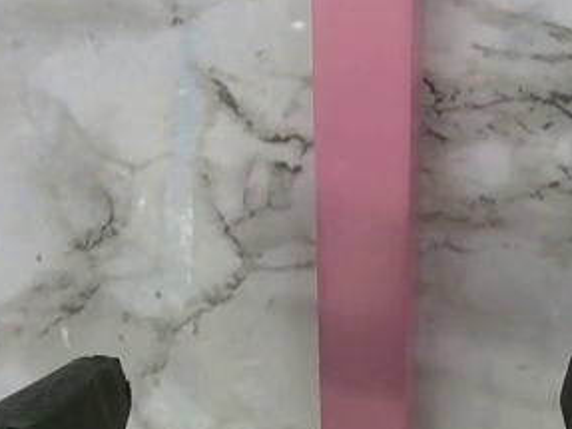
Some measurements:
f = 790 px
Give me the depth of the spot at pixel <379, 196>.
16.2 centimetres.

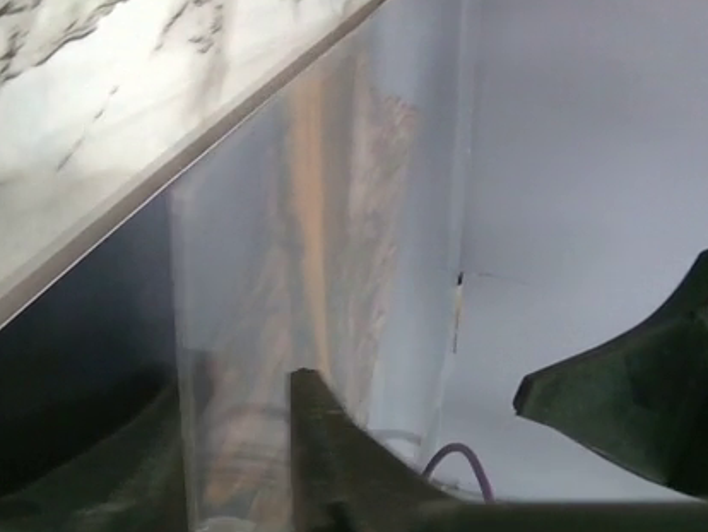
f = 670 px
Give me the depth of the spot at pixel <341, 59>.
22.0 centimetres.

